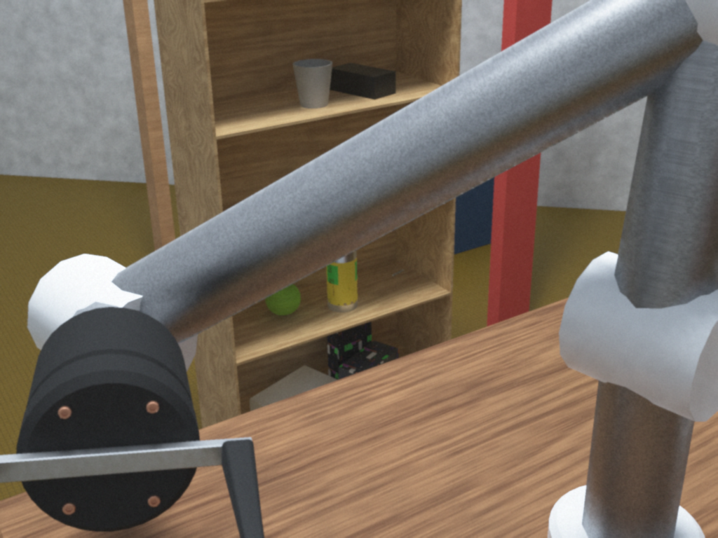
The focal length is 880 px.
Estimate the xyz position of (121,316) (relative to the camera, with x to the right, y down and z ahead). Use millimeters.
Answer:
(-114, 23, 422)

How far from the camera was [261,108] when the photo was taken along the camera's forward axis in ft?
5.147

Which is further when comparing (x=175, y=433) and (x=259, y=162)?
(x=259, y=162)

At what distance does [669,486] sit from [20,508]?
1.363ft

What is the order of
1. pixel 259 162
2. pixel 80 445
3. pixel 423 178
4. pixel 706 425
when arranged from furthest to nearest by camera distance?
1. pixel 259 162
2. pixel 706 425
3. pixel 423 178
4. pixel 80 445

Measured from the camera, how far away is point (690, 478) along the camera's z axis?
2.001 ft

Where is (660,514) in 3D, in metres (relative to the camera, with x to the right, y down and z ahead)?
(0.165, 0.135, 0.482)

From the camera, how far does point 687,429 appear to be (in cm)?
46.4

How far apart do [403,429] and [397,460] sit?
3.8 centimetres

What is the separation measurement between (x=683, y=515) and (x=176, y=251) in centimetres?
33.6

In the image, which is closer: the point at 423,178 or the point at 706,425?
the point at 423,178

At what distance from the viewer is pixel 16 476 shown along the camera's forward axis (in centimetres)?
34.6

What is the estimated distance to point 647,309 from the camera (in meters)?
0.433

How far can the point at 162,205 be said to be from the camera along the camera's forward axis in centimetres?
259.3

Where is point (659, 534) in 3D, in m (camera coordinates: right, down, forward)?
(0.167, 0.148, 0.489)

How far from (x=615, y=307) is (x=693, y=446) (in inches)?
10.01

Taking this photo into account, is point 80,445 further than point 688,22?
No

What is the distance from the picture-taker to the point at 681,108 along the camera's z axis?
40.1cm

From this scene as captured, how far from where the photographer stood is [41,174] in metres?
3.859

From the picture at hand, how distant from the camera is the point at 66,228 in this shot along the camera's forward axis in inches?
131.07

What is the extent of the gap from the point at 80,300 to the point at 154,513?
15.5 cm

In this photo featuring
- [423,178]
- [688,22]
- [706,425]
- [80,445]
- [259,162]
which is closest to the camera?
[80,445]

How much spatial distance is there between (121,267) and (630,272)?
287 mm
